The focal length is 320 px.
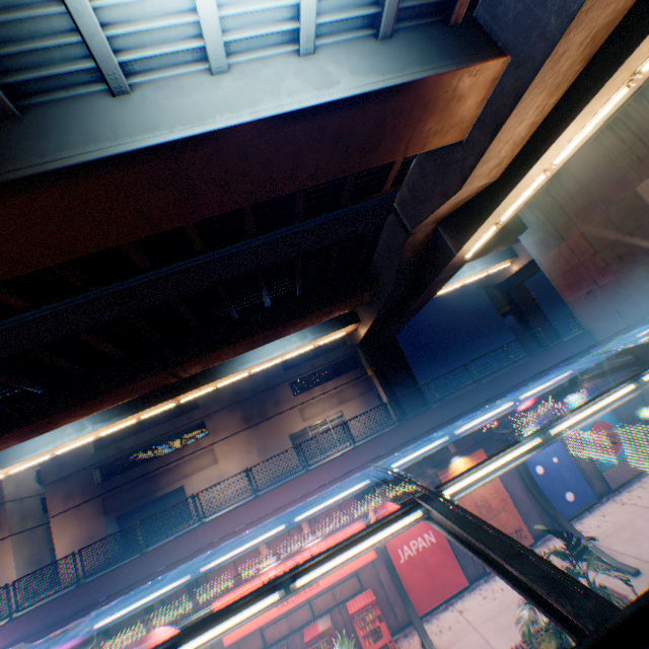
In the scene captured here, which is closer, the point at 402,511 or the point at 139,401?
the point at 402,511

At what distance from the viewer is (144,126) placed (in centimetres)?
548

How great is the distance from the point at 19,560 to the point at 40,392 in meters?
28.2

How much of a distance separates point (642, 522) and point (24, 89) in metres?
22.5

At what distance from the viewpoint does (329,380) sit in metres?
37.2

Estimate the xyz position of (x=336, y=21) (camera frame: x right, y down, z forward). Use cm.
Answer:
(23, -585, 627)

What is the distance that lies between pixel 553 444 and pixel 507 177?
13442 millimetres

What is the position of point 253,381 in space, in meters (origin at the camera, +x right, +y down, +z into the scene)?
(-7.99, 6.41, 36.28)

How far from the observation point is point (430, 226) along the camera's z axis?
1342 cm

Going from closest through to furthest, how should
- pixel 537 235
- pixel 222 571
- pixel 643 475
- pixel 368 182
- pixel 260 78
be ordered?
pixel 260 78 < pixel 368 182 < pixel 222 571 < pixel 643 475 < pixel 537 235

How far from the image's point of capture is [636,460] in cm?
1609

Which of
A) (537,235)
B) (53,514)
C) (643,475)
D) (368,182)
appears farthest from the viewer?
(53,514)

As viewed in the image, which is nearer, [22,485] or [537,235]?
[537,235]

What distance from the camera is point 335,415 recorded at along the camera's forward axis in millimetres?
36062

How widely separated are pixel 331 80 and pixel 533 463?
17.8 metres

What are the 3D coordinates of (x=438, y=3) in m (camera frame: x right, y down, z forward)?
(2.44, -6.86, 6.94)

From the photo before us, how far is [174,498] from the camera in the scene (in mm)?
33656

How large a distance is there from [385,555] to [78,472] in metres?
33.3

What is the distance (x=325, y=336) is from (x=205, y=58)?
675 inches

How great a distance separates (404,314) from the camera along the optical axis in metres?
19.4

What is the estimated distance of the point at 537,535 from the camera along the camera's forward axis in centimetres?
1475

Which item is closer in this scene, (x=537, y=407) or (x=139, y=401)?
(x=537, y=407)

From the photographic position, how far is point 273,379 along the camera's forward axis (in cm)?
3653
